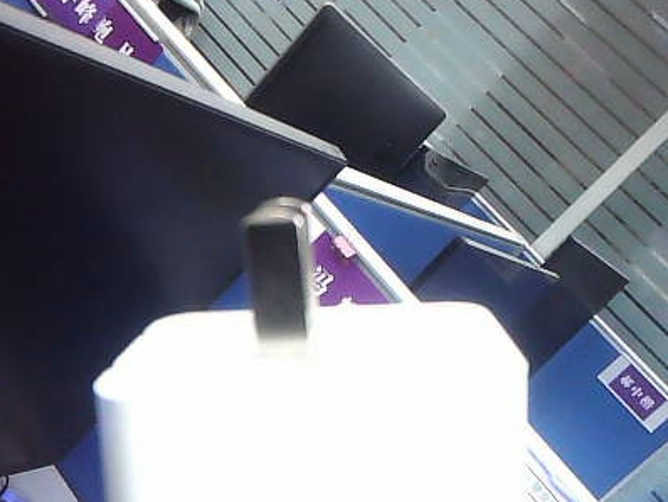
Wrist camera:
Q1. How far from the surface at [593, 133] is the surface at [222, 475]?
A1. My estimate is 176.4 cm.

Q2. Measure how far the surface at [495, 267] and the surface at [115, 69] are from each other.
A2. Around 81.0 cm, point to point.

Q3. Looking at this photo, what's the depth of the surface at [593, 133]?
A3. Its depth is about 171.0 cm.

